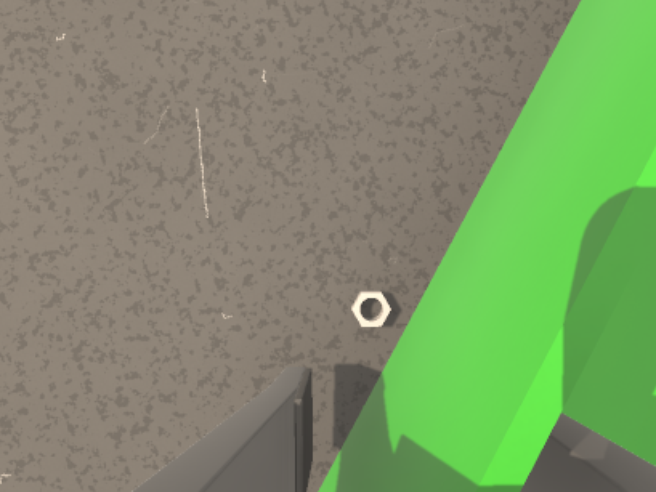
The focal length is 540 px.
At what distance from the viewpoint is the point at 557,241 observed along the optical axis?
3.24 inches

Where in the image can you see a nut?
(379, 318)

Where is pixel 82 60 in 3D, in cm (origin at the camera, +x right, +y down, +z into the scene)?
(-7.0, -5.3, 15.7)

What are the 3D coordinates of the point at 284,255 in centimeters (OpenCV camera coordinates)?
(-1.2, 0.3, 15.7)

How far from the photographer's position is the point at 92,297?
0.16 m

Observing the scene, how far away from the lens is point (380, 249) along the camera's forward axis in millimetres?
157

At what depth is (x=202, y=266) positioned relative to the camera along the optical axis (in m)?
0.16

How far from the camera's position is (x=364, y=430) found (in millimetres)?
142

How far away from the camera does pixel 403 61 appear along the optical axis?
15.6 centimetres

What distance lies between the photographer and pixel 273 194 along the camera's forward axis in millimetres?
157

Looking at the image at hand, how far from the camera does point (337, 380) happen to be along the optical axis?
158 millimetres
